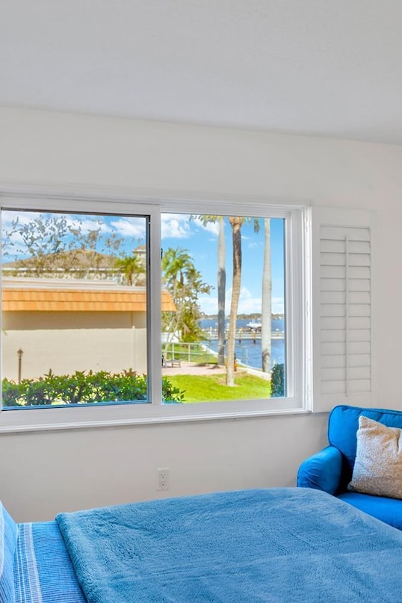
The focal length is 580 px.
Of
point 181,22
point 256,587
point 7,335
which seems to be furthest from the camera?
point 7,335

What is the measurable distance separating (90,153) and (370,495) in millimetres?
2436

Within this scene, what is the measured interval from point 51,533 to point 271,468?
5.95 feet

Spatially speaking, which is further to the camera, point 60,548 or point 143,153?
point 143,153

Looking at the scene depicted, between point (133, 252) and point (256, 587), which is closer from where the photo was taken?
point (256, 587)

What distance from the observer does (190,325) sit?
362 centimetres

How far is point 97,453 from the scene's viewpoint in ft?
10.7

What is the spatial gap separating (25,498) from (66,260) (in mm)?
1342

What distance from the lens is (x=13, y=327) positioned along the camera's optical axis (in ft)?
10.7

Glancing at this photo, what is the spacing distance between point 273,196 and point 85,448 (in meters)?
1.89

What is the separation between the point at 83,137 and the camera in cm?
328

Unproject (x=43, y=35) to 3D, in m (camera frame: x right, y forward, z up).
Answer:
(-0.63, 2.35, 1.07)

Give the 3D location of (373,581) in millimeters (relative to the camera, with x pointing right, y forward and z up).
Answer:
(481, 1585, -783)

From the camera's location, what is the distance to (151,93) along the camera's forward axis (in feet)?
9.71

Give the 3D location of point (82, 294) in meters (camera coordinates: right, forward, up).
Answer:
(-0.70, 3.41, 0.04)

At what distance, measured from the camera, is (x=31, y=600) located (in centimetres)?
156

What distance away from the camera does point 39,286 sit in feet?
10.9

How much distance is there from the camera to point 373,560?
68.1 inches

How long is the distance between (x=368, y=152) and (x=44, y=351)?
96.7 inches

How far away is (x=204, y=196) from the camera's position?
3479 millimetres

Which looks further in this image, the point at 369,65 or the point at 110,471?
the point at 110,471

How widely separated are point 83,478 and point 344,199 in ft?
7.83

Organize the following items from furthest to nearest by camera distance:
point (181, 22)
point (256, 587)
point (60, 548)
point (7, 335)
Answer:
point (7, 335) → point (181, 22) → point (60, 548) → point (256, 587)
